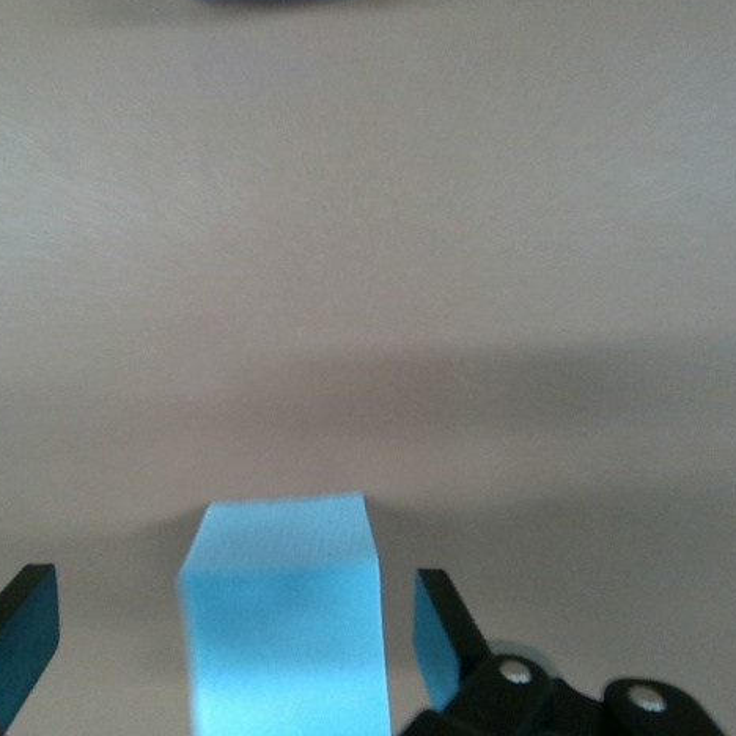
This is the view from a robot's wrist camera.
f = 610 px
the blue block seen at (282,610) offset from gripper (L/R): 1 cm to the right.
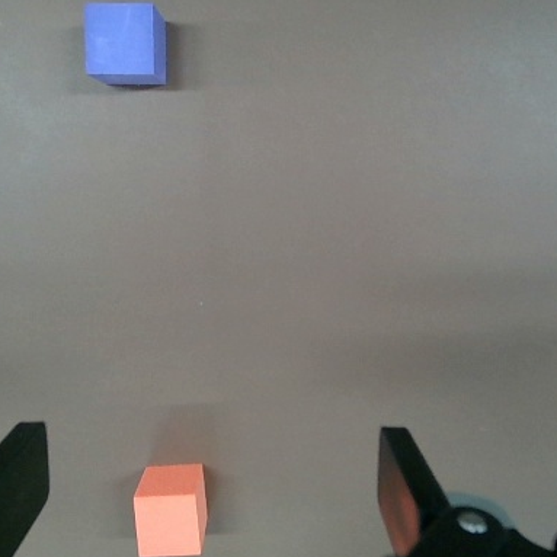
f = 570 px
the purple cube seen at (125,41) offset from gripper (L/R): 10 cm to the left.
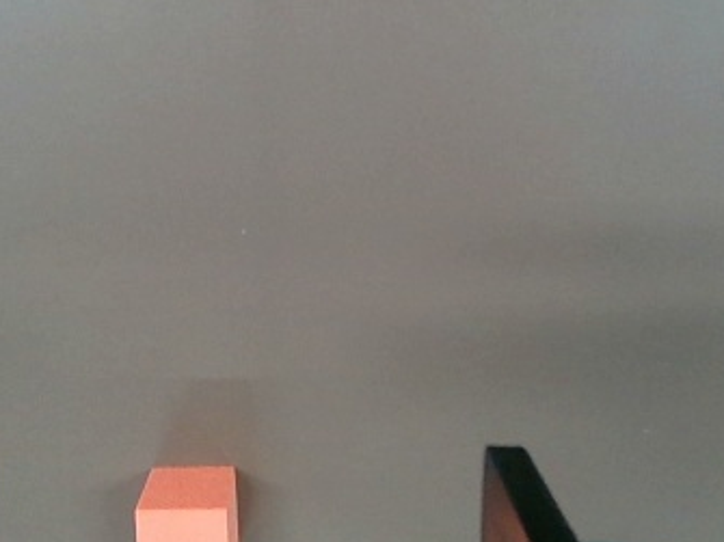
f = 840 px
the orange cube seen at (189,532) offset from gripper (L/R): 6 cm to the left.
